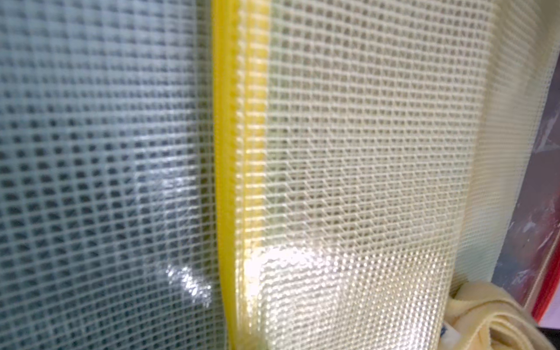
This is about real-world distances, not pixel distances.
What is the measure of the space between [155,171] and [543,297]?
0.400m

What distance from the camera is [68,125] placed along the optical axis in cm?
5.9

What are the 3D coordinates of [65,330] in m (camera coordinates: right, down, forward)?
(-0.057, 0.038, 0.068)

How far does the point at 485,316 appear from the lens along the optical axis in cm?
17.2

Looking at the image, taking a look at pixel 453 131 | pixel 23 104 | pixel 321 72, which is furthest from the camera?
pixel 453 131

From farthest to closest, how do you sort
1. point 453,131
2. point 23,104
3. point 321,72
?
point 453,131, point 321,72, point 23,104

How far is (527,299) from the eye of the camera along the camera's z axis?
30.3cm

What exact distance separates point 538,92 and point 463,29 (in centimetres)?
12.0

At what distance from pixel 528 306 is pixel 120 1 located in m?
0.410

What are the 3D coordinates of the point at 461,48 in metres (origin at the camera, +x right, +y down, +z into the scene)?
(0.065, -0.043, 0.119)

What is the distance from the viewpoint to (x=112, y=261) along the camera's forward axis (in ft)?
0.235

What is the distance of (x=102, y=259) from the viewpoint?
70mm

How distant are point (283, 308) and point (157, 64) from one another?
0.085 m

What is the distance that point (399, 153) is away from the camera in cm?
11.3

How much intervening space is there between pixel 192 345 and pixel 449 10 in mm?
139

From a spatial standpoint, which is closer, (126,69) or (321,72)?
(126,69)

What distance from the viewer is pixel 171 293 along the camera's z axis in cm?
8.3

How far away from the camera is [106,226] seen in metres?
0.069

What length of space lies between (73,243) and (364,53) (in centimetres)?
9.5

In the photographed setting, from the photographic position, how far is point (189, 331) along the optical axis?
0.291 ft

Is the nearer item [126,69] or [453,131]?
[126,69]

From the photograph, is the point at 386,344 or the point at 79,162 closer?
the point at 79,162

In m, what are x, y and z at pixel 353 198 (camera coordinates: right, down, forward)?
(0.025, 0.008, 0.107)
